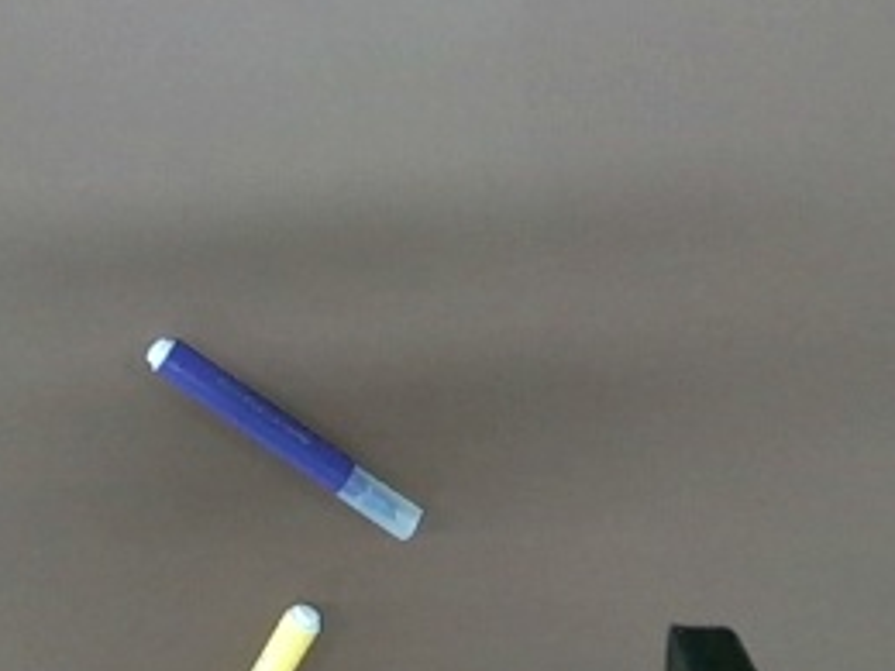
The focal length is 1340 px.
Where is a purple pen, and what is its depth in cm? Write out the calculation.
Position in the image: (177, 363)
Opposite edges: (151, 346), (416, 525)
Span in the image = sqrt((416 - 151)**2 + (525 - 346)**2) = 320 px
Physical span ~ 13.4 cm
Distance = focal length * physical span / span in the image = 1340 * 13.4 / 320 = 56.1 cm
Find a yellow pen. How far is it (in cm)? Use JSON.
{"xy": [297, 627], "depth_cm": 56.1}
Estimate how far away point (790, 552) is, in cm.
56.3
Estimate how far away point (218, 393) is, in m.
0.547
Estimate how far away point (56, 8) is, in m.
0.535
